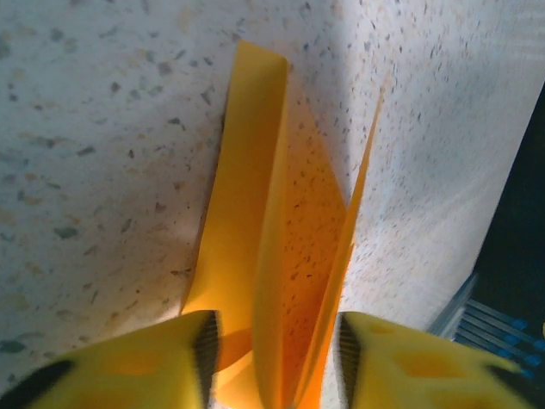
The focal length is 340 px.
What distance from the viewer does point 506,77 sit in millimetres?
286

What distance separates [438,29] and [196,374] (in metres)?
0.180

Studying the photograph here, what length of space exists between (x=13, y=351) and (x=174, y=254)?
0.130 feet

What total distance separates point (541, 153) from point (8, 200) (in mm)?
654

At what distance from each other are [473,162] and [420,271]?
112 mm

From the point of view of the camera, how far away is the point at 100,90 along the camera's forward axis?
0.065 meters

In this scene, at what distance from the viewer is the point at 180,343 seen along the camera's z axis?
0.070 meters

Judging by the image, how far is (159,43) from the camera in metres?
0.070

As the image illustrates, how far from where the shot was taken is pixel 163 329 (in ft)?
0.251

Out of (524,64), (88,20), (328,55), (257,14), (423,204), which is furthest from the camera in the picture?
(524,64)

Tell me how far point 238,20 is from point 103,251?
6.4 centimetres

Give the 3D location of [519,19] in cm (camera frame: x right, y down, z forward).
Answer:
(18.9, -14.2, 25.5)

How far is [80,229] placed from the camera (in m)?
0.072

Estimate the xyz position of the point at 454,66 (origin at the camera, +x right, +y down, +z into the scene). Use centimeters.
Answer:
(10.6, -8.0, 19.3)

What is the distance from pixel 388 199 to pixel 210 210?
12.5cm

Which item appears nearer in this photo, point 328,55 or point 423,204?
point 328,55

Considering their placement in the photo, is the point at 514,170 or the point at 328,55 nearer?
the point at 328,55

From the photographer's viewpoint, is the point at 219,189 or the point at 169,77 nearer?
the point at 169,77

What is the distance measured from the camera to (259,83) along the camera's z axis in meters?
0.092

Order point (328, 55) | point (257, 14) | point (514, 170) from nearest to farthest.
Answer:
point (257, 14)
point (328, 55)
point (514, 170)

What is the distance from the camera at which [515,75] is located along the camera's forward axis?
307 mm

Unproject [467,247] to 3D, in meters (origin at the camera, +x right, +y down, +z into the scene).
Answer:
(0.256, 0.057, 0.438)

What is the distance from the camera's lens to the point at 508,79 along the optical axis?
11.54 inches
